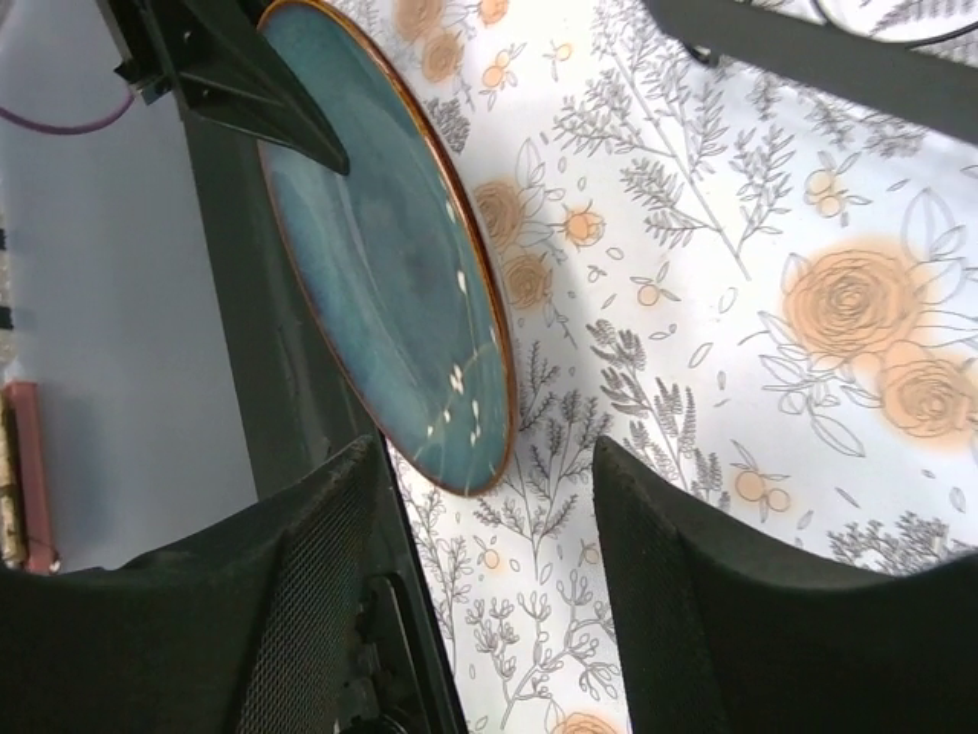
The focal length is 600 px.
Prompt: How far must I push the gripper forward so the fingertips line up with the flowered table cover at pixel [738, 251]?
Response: 11.3 cm

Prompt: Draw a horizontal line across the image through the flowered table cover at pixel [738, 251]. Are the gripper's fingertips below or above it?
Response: below

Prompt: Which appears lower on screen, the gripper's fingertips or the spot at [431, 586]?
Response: the spot at [431, 586]

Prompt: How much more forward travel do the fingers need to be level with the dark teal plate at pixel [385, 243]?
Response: 13.0 cm

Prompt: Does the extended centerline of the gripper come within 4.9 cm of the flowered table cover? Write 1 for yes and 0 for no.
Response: 0

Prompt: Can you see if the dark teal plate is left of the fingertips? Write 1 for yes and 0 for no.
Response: 1

